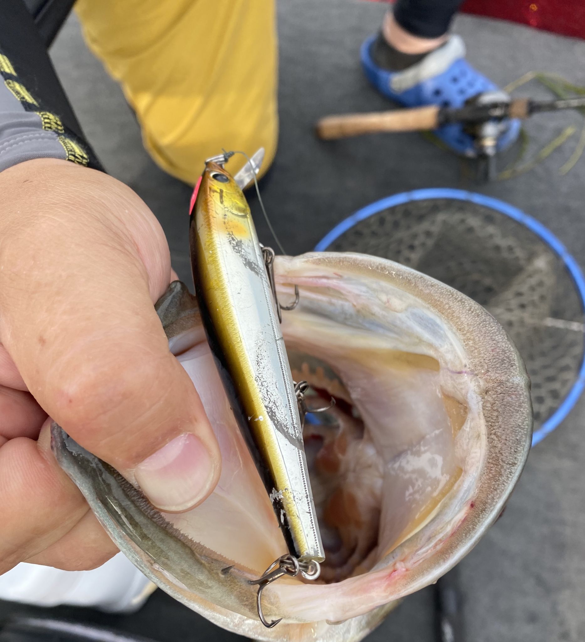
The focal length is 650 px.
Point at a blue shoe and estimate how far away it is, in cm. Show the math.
Pixel: (437, 89)
Endpoints: (361, 45), (517, 134)
Apparent size = sqrt((517 - 361)^2 + (134 - 45)^2) = 180 px
Real size ≈ 24.0 cm
Distance = focal length * real size / apparent size = 650 * 24.0 / 180 = 86.7 cm
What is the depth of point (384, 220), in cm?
74.9
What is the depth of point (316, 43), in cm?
95.8
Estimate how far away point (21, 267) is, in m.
0.324
